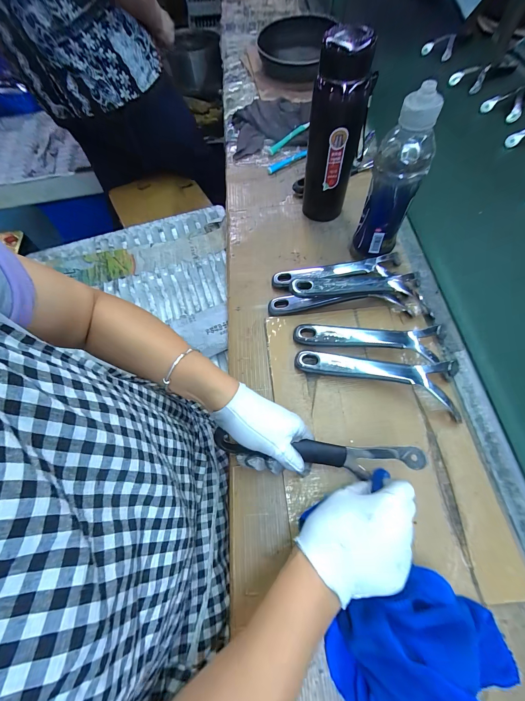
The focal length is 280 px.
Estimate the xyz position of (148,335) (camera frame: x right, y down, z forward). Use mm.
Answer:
(-131, -17, 317)

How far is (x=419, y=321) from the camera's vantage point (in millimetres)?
435

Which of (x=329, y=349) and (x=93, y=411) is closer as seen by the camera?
(x=93, y=411)

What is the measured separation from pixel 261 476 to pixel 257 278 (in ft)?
1.041

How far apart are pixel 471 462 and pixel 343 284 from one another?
0.281 metres

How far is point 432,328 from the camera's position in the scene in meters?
0.396

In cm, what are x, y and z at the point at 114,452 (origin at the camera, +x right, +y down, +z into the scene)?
(-10.5, 7.3, 19.5)

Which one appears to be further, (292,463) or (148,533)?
(292,463)

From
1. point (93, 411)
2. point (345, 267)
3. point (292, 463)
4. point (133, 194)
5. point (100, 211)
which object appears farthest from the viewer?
point (100, 211)

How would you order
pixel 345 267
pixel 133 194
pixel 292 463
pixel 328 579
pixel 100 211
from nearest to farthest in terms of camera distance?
pixel 328 579
pixel 292 463
pixel 345 267
pixel 133 194
pixel 100 211

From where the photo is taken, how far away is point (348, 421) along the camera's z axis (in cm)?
36.4

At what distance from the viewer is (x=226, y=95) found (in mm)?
785

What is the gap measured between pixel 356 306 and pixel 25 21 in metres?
0.929

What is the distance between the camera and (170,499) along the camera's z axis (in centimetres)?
23.4

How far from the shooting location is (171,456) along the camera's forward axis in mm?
275

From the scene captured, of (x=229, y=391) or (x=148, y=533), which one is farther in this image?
(x=229, y=391)

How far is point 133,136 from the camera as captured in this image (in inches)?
30.66

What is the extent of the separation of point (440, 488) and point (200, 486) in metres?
0.287

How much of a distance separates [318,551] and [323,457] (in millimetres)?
96

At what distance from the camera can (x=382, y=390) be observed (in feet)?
1.252

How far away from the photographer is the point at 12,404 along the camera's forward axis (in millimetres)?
156

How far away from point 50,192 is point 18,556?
1489 millimetres

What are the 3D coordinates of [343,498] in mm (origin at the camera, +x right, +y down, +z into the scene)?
(81, 148, 276)
